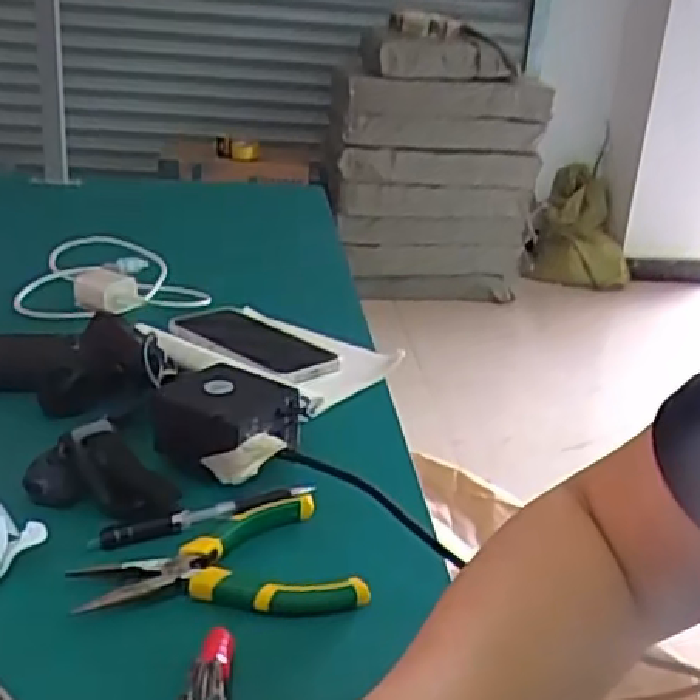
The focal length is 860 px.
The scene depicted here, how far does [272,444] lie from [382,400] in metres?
0.196

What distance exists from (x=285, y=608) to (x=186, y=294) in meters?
0.508

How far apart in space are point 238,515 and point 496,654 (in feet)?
0.847

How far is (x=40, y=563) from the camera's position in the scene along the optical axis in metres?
0.480

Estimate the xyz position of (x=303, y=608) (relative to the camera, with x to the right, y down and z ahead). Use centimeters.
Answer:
(-2.5, 13.9, 46.4)

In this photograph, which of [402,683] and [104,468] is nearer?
[402,683]

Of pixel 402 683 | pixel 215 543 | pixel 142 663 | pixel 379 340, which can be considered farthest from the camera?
pixel 379 340

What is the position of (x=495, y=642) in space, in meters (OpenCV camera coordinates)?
(0.051, 0.103, 0.304)

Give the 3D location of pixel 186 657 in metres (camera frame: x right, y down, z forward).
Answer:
(-0.084, 0.158, 0.443)

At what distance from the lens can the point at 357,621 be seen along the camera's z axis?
465 millimetres

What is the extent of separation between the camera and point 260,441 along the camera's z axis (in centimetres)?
55.8

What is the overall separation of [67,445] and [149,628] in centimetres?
14.5

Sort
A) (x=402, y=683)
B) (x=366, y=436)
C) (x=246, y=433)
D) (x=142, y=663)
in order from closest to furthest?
(x=402, y=683)
(x=142, y=663)
(x=246, y=433)
(x=366, y=436)

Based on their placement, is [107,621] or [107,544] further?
[107,544]

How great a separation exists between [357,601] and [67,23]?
0.549 m

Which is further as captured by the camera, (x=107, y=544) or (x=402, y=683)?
(x=107, y=544)

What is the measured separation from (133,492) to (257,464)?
0.079m

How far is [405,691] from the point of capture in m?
0.279

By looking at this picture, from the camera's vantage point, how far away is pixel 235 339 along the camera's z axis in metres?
0.791

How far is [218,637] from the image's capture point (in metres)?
0.428

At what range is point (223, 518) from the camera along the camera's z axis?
54.1 centimetres

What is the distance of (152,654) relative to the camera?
1.451 ft

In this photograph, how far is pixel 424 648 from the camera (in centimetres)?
30.3
